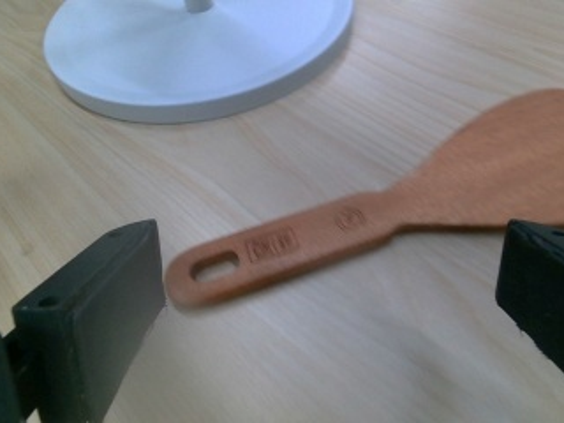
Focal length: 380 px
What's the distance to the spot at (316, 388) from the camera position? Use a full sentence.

In this image, the depth of the spot at (316, 388) is roughly 12.8 centimetres.

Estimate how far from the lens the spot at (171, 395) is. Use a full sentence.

The depth of the spot at (171, 395) is 13.2 centimetres.

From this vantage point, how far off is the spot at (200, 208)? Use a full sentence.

Measured from the camera, the spot at (200, 208) is 17.6 centimetres away.

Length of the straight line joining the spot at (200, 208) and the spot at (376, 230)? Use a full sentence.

The direct distance between the spot at (200, 208) and the spot at (376, 230) works out to 7.9 centimetres.

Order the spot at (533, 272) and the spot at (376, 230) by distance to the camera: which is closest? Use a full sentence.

Between the spot at (533, 272) and the spot at (376, 230), the one more in the foreground is the spot at (533, 272).

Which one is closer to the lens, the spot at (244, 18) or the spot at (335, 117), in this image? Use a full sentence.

From the camera's viewpoint, the closer of the spot at (244, 18) and the spot at (335, 117) is the spot at (335, 117).

